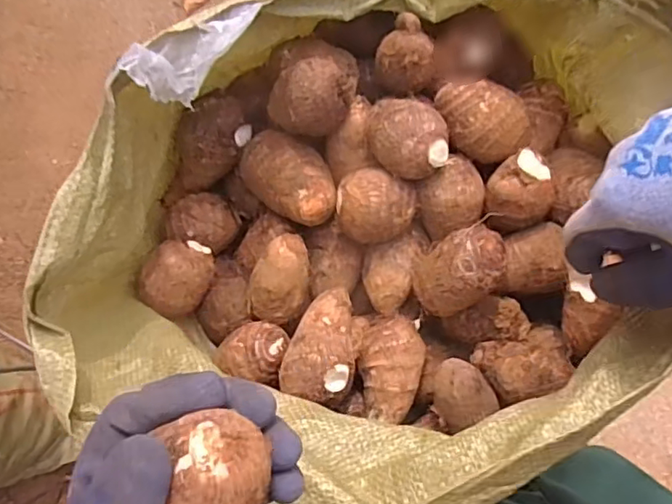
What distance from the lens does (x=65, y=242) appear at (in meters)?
0.317

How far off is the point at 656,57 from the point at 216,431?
32.9 centimetres

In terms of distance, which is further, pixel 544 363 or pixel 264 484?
pixel 544 363

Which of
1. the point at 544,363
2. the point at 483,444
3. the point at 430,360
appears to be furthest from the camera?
the point at 430,360

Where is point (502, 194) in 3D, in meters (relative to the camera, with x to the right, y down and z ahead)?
(0.116, -0.040, 0.398)

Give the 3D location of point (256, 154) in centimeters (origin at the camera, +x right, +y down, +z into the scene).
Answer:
(-6.1, -7.4, 43.2)

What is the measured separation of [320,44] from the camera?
0.449 meters

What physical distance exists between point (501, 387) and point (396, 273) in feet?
0.352

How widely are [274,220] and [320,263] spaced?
5.1 cm

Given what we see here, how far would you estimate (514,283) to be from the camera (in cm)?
41.6

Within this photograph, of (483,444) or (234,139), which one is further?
(234,139)

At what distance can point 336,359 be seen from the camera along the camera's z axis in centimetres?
38.5

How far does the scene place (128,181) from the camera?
362mm

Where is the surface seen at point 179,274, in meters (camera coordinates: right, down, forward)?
(-0.116, 0.016, 0.419)

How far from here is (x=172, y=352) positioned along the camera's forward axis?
0.359m

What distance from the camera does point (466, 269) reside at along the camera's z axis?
374 mm

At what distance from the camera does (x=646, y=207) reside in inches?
9.33

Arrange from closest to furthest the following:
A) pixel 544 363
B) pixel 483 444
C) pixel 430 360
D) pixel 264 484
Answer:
pixel 264 484
pixel 483 444
pixel 544 363
pixel 430 360

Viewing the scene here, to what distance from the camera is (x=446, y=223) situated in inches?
16.29

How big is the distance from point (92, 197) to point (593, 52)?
329 mm

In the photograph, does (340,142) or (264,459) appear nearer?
(264,459)

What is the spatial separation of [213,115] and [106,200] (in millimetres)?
133

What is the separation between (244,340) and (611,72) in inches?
12.08
